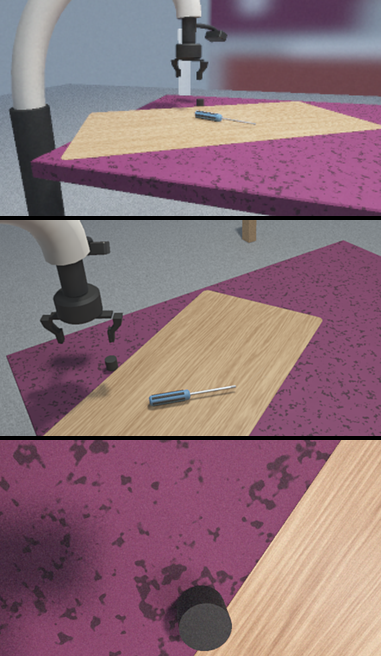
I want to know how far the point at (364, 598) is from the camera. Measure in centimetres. About 22.2 cm from the camera.
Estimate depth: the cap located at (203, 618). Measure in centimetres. 19.4 cm from the camera.
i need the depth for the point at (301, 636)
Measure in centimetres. Close to 22.5 cm.
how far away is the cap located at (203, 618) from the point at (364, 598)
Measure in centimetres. About 8.3 cm.
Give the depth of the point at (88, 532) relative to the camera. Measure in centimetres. Maybe 20.3 cm.
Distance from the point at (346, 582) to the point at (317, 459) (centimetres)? Estimated: 6.1 cm.
